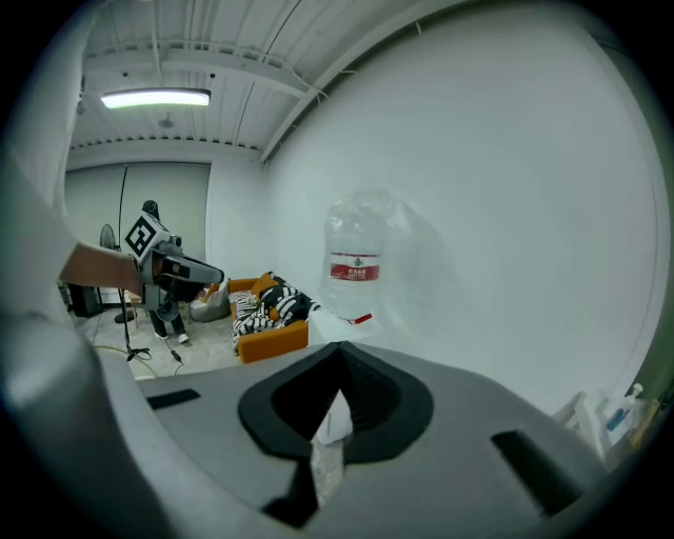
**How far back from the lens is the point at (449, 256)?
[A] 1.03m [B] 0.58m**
[B] 0.58m

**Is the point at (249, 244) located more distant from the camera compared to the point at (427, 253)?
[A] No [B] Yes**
[B] Yes

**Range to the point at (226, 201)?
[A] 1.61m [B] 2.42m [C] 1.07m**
[B] 2.42m

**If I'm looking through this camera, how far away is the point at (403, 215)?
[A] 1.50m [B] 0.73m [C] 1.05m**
[B] 0.73m

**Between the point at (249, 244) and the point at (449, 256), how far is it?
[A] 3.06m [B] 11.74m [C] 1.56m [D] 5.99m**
[A] 3.06m

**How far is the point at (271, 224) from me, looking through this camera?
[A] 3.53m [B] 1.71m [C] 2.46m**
[C] 2.46m

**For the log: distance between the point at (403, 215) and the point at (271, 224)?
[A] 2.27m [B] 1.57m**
[A] 2.27m

